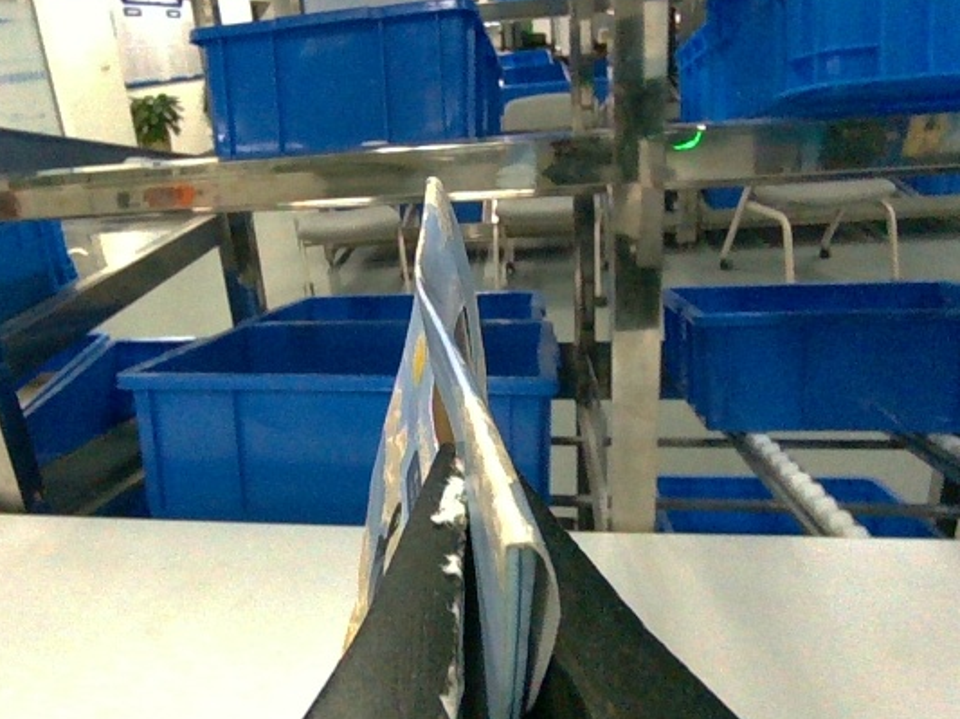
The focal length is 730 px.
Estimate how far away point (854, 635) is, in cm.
51.8
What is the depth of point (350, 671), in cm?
6.2
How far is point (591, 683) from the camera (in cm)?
6.2
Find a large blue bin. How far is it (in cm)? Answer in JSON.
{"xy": [341, 81], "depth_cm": 87.1}
